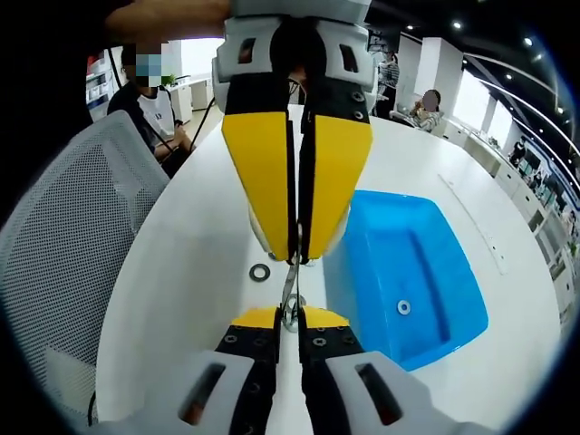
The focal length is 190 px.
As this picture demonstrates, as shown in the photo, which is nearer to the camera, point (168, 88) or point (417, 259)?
point (417, 259)

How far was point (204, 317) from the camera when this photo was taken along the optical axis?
137 millimetres

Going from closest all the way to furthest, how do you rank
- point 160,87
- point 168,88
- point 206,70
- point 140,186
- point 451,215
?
point 140,186
point 451,215
point 160,87
point 168,88
point 206,70

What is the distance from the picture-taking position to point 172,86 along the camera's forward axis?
2.37 metres

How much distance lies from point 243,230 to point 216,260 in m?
0.05

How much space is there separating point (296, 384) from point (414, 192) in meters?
0.34

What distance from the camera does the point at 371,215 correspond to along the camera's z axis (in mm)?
201

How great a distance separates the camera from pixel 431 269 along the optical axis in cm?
17.5

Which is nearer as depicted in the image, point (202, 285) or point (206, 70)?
point (202, 285)

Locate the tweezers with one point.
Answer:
[293, 273]

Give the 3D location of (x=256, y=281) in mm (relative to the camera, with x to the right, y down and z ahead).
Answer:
(-31, 55, 167)

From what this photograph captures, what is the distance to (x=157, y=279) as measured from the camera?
153mm

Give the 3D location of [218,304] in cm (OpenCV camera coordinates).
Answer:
(-6.3, 7.3, 14.7)

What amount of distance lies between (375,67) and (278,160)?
0.07 m

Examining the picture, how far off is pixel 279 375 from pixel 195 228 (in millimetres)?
176

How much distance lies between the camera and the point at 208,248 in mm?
187

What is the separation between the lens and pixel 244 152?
5.5 cm

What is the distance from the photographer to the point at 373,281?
126 mm
